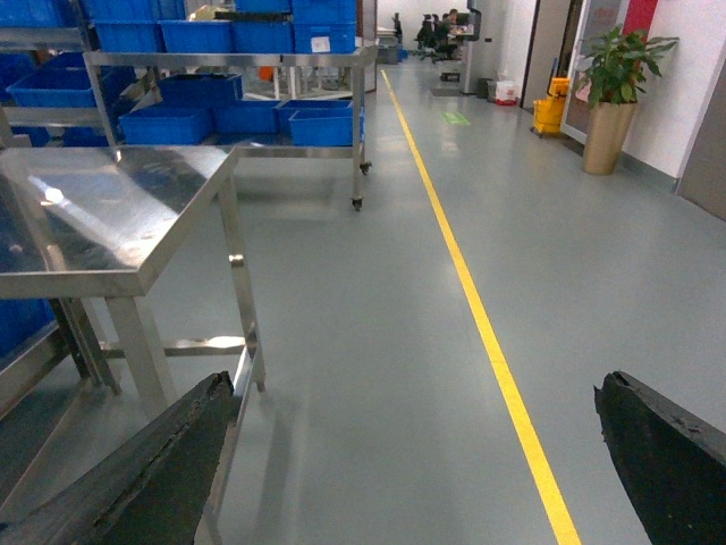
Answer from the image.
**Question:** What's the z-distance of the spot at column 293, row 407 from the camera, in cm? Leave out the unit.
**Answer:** 144.8

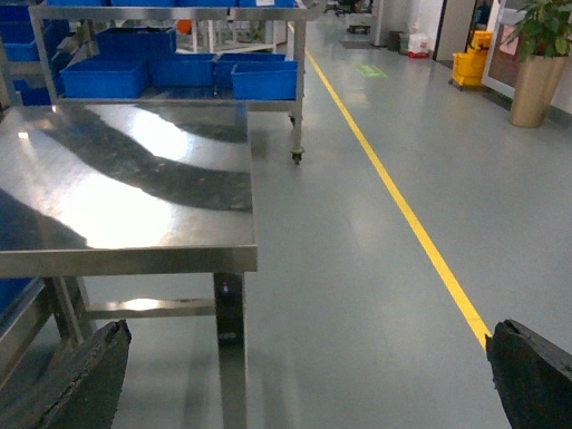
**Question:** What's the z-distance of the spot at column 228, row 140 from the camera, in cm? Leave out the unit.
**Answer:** 83.9

